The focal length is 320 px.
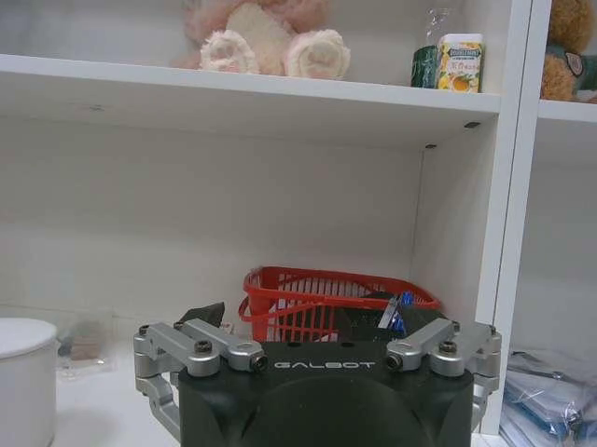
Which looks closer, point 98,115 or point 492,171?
point 492,171

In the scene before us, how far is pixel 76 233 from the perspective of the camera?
581 millimetres

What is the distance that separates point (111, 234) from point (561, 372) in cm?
69.3

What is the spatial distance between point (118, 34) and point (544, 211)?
80.8 centimetres

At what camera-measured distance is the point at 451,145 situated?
0.446m

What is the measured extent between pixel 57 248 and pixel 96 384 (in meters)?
0.322

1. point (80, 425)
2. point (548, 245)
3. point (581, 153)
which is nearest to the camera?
point (80, 425)

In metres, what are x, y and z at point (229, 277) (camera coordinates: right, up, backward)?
(-0.121, -0.115, -0.583)

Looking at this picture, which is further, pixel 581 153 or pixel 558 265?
pixel 558 265

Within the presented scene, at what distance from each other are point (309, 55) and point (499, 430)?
0.470m

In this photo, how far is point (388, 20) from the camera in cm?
54.4

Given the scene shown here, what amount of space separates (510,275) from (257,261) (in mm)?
383

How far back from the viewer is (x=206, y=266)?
0.583 metres

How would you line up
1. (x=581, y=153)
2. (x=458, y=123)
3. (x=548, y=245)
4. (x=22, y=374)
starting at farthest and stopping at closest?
1. (x=548, y=245)
2. (x=581, y=153)
3. (x=458, y=123)
4. (x=22, y=374)

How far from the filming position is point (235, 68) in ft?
1.288

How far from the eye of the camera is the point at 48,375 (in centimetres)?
26.9

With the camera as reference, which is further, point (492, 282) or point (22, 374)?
point (492, 282)

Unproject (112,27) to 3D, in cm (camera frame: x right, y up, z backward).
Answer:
(-32.2, 32.6, -55.4)

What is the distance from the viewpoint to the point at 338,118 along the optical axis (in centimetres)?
41.3

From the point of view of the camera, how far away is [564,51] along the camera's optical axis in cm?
46.8

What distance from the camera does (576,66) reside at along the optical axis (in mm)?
468

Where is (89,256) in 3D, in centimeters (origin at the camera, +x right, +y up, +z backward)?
(-38.0, -7.9, -58.4)

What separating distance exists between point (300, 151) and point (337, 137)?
8.0cm
